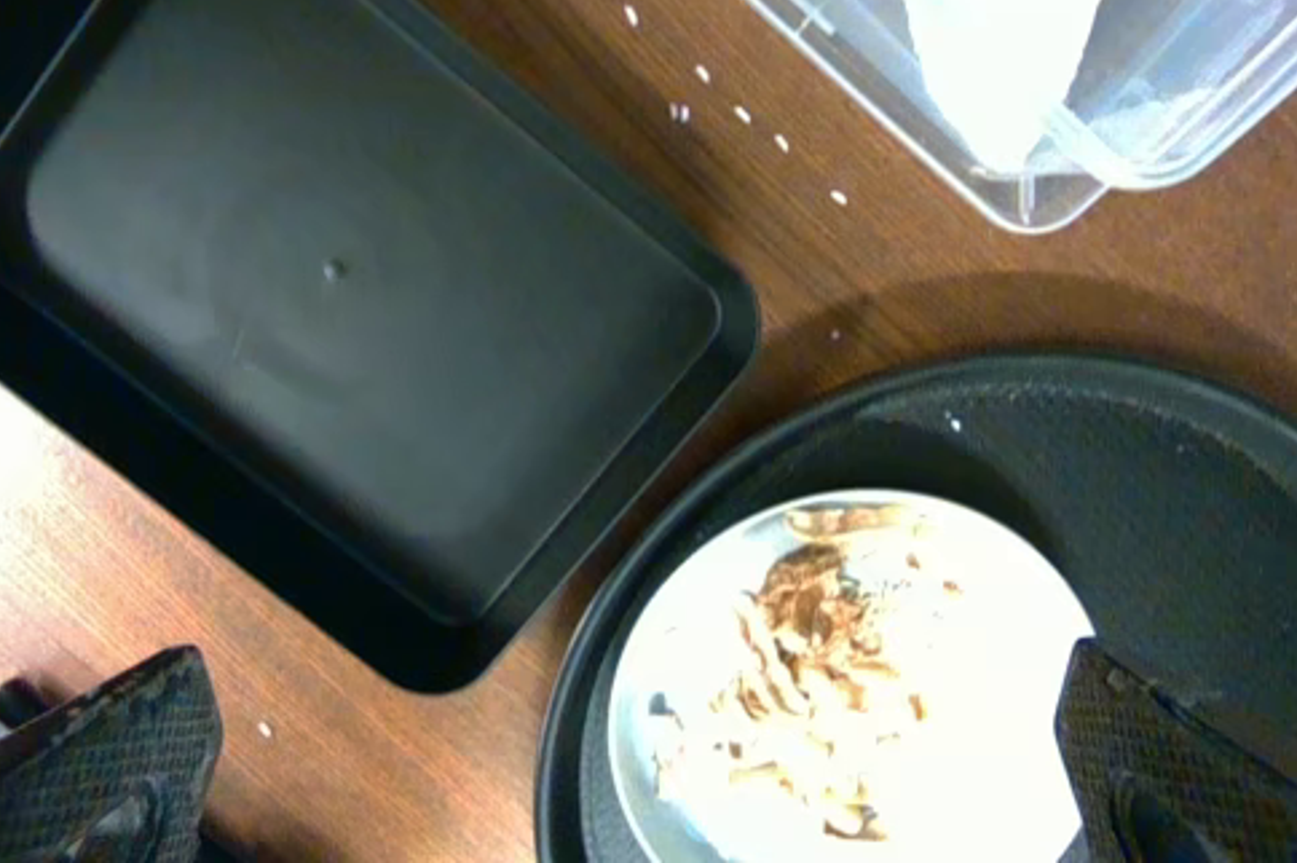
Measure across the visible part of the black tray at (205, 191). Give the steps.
Real size ≈ 19.4 cm
Opposite edges: (124, 472), (455, 40)
Size in the image = sqrt((455 - 124)^2 + (472 - 40)^2) = 544 px
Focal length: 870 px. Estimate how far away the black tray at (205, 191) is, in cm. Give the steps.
Distance = focal length * real size / size in the image = 870 * 19.4 / 544 = 31.0 cm
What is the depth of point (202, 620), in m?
0.345
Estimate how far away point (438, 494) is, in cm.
33.7
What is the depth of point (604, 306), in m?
0.325
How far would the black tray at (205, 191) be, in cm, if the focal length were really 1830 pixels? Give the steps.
Distance = focal length * real size / size in the image = 1830 * 19.4 / 544 = 65.3 cm
